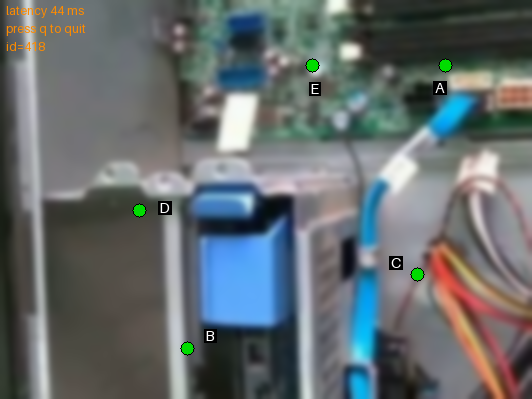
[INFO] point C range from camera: 34.3 cm
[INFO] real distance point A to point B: 17.9 cm
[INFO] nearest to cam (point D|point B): Point B
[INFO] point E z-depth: 34.4 cm
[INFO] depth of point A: 33.1 cm
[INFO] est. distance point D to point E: 10.2 cm
